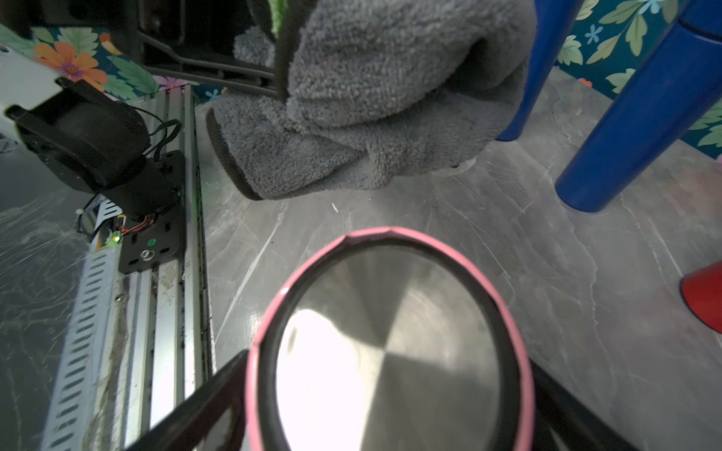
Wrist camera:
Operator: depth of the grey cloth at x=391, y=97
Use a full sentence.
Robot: The distance from the camera to the grey cloth at x=391, y=97 is 9 cm.
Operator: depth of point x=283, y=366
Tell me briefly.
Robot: The distance from the camera to point x=283, y=366 is 7 cm.
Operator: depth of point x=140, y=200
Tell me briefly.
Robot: The distance from the camera to point x=140, y=200 is 33 cm.
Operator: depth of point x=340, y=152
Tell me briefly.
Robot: The distance from the camera to point x=340, y=152 is 12 cm.
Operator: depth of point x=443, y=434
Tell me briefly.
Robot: The distance from the camera to point x=443, y=434 is 6 cm.
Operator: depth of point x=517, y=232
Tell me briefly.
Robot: The distance from the camera to point x=517, y=232 is 32 cm.
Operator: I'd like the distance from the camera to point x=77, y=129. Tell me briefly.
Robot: The photo places point x=77, y=129 at a depth of 26 cm.
